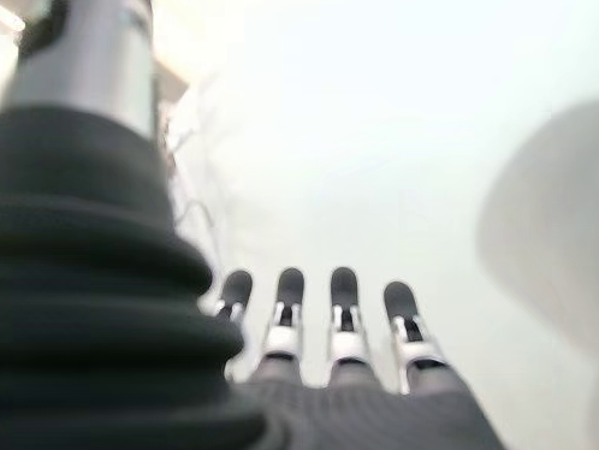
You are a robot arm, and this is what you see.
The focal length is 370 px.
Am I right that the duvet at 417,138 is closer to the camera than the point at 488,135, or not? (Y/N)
N
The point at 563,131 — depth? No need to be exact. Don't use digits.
Two hundred ninety-four millimetres
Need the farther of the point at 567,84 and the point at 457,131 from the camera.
The point at 457,131
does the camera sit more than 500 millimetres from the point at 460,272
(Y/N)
N
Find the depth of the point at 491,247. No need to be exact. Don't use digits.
Three hundred twenty-five millimetres
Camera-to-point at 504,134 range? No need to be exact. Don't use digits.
Three hundred twenty-one millimetres
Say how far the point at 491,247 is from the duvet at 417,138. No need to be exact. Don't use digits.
One hundred twenty-six millimetres
